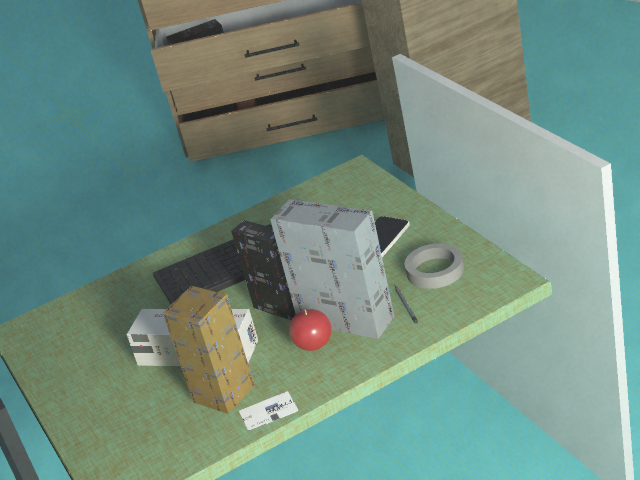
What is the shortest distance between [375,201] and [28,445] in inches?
45.87

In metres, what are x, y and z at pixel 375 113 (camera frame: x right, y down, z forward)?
(0.183, -0.417, 3.884)

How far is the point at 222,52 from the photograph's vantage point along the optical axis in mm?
3599

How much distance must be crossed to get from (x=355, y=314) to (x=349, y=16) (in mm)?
1782

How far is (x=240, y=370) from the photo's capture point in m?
1.912

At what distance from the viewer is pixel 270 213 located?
7.837ft

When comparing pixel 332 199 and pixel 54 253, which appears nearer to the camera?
pixel 332 199

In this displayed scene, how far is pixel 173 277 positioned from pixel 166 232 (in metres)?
1.396

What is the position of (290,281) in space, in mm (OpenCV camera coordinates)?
(-50, 71, 2013)

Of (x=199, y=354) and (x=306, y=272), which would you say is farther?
(x=306, y=272)

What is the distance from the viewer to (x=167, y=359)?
2.032 meters

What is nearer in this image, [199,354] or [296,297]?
[199,354]

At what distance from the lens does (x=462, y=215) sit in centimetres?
249.3

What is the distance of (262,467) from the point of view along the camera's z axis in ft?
8.808

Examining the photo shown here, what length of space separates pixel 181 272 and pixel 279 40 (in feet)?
4.950

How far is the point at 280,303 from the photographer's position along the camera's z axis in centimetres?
206.9

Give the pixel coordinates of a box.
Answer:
(334, 265)

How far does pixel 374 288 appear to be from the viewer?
1.950 meters
